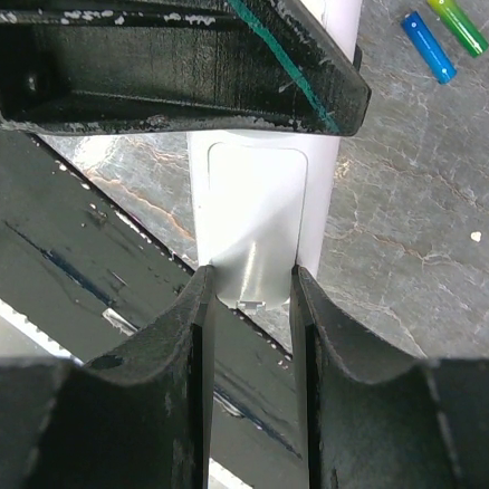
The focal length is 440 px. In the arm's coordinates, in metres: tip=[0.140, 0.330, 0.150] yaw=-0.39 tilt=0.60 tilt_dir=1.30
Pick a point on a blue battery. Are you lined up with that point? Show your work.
Blue battery: pixel (420, 34)
Spot straight below the gripper: (253, 275)
Error right in the image ≈ 0.082 m
Error up in the image ≈ 0.091 m
Image right, in the arm's axes = (cos(yaw), sin(yaw)) = (cos(-0.39), sin(-0.39)) = (0.925, -0.380)
Image up, in the arm's axes = (-sin(yaw), cos(yaw)) = (0.380, 0.925)
Move = error right × image right + error up × image up = 0.082 × (0.925, -0.380) + 0.091 × (0.380, 0.925) = (0.110, 0.053) m
New position = tip + move = (0.140, 0.330) + (0.110, 0.053) = (0.250, 0.383) m
Length of the move = √(0.110² + 0.053²) = 0.122 m
Lined up (within 0.02 m)? 0.122 ≥ 0.02, so no
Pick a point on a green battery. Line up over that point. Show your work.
Green battery: pixel (442, 2)
Spot straight below the gripper: (253, 275)
Error right in the image ≈ 0.093 m
Error up in the image ≈ 0.106 m
Image right, in the arm's axes = (cos(yaw), sin(yaw)) = (cos(-0.39), sin(-0.39)) = (0.925, -0.380)
Image up, in the arm's axes = (-sin(yaw), cos(yaw)) = (0.380, 0.925)
Move = error right × image right + error up × image up = 0.093 × (0.925, -0.380) + 0.106 × (0.380, 0.925) = (0.126, 0.063) m
New position = tip + move = (0.140, 0.330) + (0.126, 0.063) = (0.266, 0.393) m
Length of the move = √(0.126² + 0.063²) = 0.141 m
Lined up already (within 0.02 m)? 0.141 ≥ 0.02, so no
